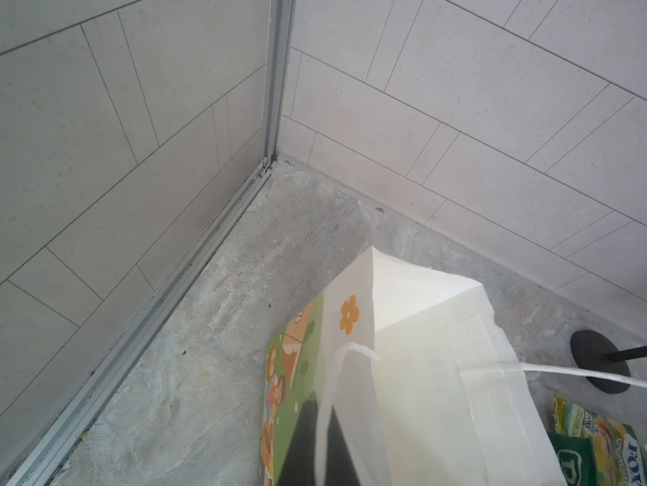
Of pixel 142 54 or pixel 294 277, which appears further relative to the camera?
pixel 294 277

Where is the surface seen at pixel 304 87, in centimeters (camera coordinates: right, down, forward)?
(-3.7, -27.8, 53.0)

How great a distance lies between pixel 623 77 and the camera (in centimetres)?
37.3

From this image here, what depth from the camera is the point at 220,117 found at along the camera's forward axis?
400 mm

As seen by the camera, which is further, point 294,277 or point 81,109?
point 294,277

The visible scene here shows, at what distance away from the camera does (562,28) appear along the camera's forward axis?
0.362 m

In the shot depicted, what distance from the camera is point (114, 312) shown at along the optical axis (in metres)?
0.358

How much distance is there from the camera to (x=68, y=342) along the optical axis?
0.304m

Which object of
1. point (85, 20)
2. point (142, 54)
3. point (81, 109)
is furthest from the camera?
point (142, 54)

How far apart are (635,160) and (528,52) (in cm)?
23.4

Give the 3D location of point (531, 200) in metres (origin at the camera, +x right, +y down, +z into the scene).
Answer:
(0.390, -0.074, 0.522)

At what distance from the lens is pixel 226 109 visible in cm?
40.6

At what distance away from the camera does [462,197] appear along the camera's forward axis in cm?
56.6

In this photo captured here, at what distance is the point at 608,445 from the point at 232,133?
765 mm

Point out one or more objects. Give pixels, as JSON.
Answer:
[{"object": "bag", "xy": [422, 357]}]

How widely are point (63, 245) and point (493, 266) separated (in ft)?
2.349

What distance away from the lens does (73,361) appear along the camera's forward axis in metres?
0.321

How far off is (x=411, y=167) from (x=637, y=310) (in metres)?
0.568
